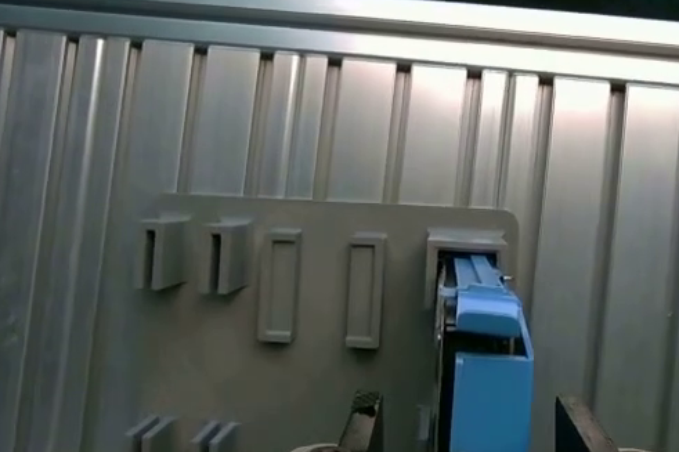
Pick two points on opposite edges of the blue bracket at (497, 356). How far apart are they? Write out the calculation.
True size ≈ 2.1 cm
Endpoints: (455, 358), (532, 356)
Size in pixels = √((532 − 455)² + (358 − 356)²) = 77 px
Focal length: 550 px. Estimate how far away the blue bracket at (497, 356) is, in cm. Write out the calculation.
Distance from the camera = focal length × true size ÷ size in pixels = 550 × 2.1 ÷ 77 = 15.0 cm
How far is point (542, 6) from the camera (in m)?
1.115
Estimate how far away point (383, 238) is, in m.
0.290
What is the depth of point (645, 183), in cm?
29.8
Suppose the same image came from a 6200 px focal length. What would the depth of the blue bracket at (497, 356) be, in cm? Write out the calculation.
Distance from the camera = focal length × true size ÷ size in pixels = 6200 × 2.1 ÷ 77 = 169.1 cm
